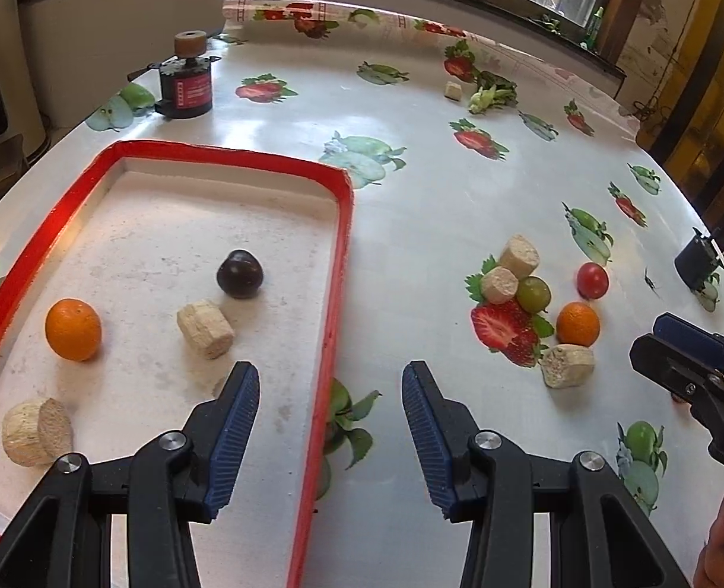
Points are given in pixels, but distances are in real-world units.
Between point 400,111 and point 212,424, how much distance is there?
0.421m

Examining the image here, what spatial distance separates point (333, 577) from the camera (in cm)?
13.6

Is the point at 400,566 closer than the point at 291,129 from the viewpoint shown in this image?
Yes

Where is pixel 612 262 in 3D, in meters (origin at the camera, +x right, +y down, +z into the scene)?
(0.274, -0.030, 0.330)

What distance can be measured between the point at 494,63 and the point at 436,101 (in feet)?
0.716

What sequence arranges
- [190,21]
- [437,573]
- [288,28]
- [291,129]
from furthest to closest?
1. [190,21]
2. [288,28]
3. [291,129]
4. [437,573]

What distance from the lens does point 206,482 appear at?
67 millimetres

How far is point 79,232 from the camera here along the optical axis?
0.209m

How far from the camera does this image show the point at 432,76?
0.517m

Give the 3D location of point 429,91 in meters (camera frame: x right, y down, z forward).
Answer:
(0.106, -0.295, 0.472)

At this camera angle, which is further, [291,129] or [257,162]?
[291,129]

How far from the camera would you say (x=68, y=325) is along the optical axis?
0.472 feet

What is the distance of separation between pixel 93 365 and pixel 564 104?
0.811 meters

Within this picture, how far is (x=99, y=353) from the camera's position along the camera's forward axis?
16.7 cm

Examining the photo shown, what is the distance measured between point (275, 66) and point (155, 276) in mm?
383

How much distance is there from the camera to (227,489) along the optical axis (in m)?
0.076

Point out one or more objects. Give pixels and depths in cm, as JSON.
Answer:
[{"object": "red-rimmed tray", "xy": [337, 267], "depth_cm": 21.8}]

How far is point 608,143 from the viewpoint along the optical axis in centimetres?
57.4
